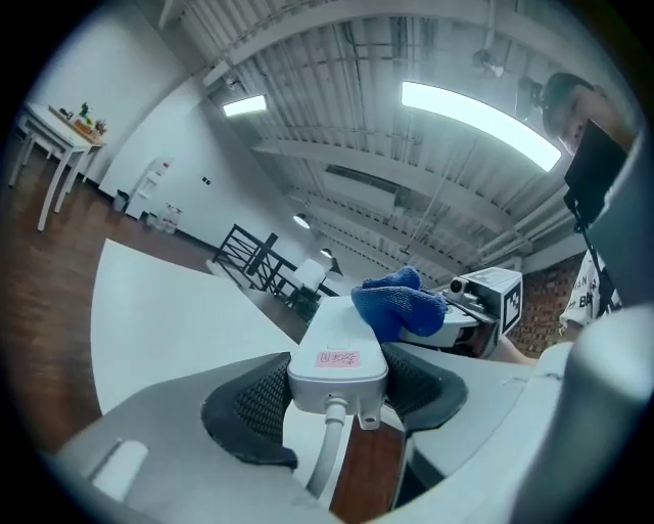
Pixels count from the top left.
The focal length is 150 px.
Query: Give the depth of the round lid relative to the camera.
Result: I don't see a round lid.
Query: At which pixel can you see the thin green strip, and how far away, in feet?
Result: No thin green strip in view, so I can't say.
Query: Please give distance of the spot at (447,241) from the spot at (285,157).
Result: My estimate is 13.1 feet.
Query: Is there a white power strip in view? Return a boolean.
Result: true
